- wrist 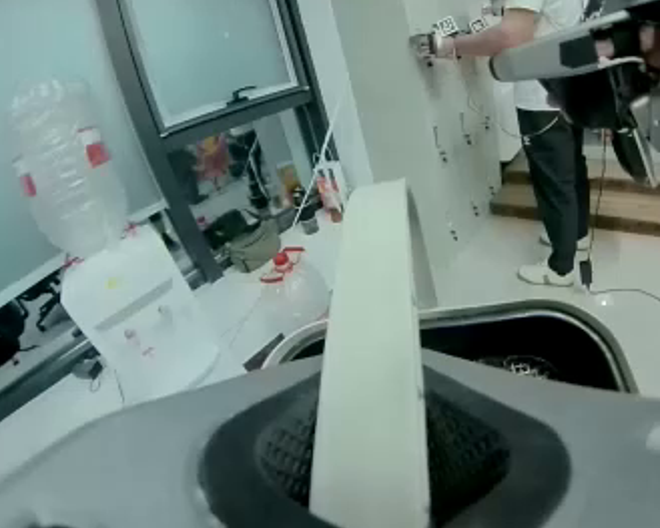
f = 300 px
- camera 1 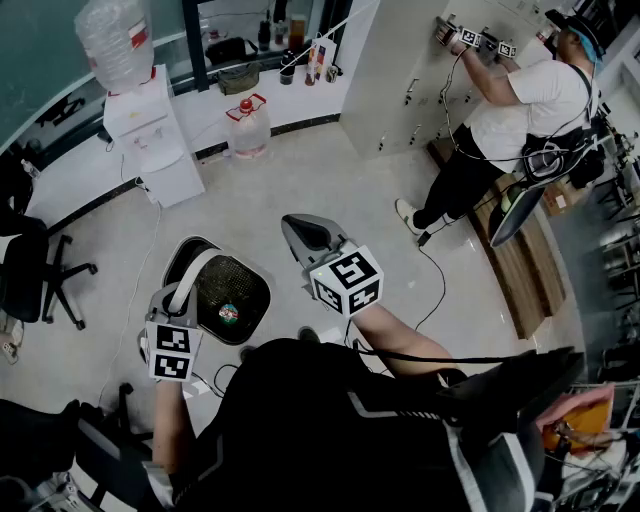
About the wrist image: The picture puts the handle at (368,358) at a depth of 8.1 centimeters.
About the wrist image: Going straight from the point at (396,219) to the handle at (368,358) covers 5.3 centimeters.
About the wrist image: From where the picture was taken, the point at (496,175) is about 184.1 centimeters away.
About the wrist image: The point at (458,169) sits 144.1 centimeters from the camera.
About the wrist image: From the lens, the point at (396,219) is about 11.0 centimeters away.
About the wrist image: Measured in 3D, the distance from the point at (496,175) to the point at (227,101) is 177.0 centimeters.
